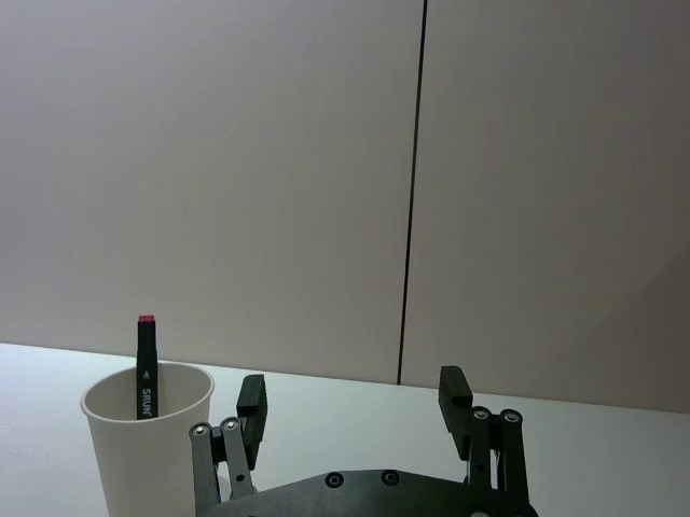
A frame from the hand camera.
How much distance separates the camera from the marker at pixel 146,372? 33.1 centimetres
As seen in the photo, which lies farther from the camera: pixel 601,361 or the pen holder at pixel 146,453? Pixel 601,361
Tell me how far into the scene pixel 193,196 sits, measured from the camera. 55.2 centimetres
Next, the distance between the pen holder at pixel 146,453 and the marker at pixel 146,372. 7.0 centimetres
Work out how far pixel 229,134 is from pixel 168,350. 31.4 centimetres
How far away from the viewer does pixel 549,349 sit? 52.4 centimetres
